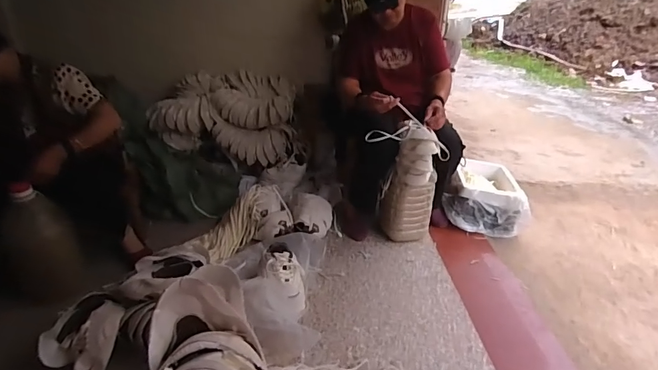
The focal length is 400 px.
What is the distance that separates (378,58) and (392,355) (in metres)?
1.063

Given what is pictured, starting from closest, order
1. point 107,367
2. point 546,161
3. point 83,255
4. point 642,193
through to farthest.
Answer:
point 107,367, point 83,255, point 642,193, point 546,161

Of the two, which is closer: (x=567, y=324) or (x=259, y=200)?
(x=567, y=324)

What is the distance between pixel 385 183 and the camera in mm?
1526

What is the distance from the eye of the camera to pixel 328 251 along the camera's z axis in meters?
1.496

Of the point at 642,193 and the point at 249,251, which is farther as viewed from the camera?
the point at 642,193

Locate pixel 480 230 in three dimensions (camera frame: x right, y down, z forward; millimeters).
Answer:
(605, 183, 1637)

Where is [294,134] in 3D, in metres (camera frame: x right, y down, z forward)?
(-0.169, -0.243, 1.937)

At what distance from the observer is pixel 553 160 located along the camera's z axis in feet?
8.086

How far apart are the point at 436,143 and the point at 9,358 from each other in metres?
1.416

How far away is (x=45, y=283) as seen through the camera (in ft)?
3.566

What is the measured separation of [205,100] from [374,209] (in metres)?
0.877

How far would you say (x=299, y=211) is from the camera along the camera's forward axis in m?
1.572

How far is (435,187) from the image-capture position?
150.3cm

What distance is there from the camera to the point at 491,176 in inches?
72.76

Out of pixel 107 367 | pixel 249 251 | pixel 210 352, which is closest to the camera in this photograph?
pixel 210 352

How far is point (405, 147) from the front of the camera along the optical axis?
1401mm

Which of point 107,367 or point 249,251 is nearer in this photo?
point 107,367

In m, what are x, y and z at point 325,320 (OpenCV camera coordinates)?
(-0.013, 0.408, 1.200)

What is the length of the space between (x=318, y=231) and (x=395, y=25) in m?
0.828

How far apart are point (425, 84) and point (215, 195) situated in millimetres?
945

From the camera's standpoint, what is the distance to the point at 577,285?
4.699 feet

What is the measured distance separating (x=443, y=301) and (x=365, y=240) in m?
0.393
